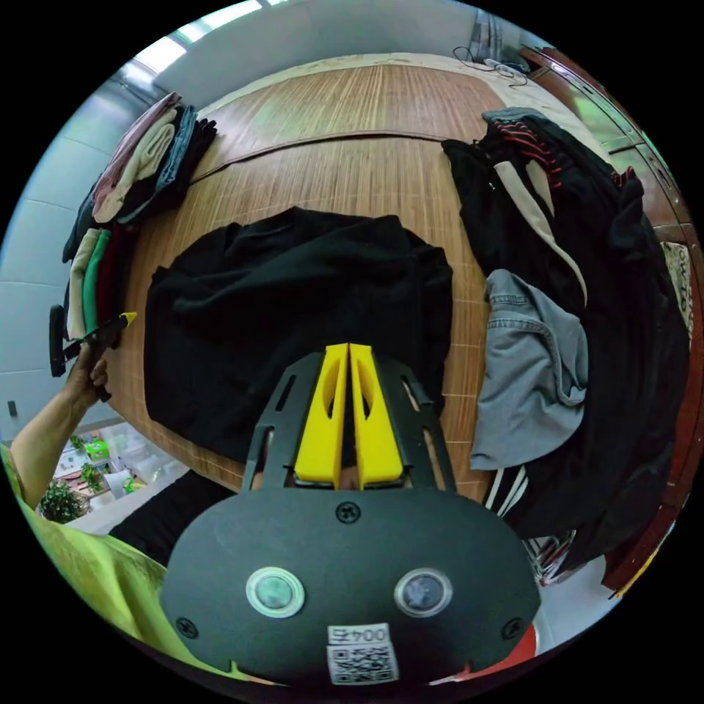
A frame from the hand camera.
Question: What is the true 3D distance from the surface at (219,372) to the surface at (348,189), in m?
Answer: 0.319

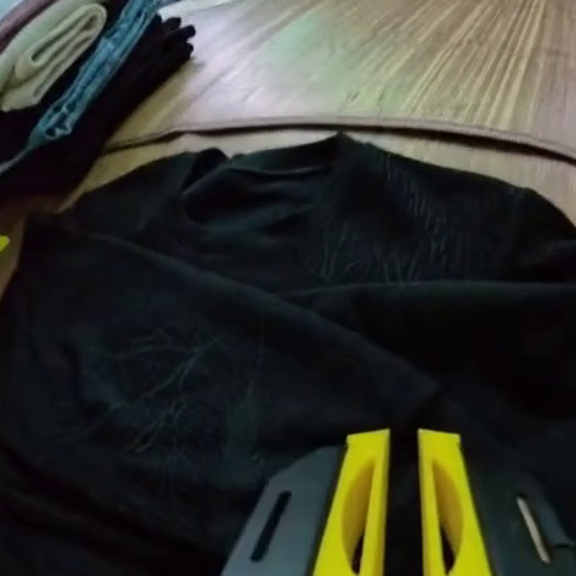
Question: What is the true 3D distance from the surface at (489,157) to the surface at (144,468), in m?
Answer: 0.295

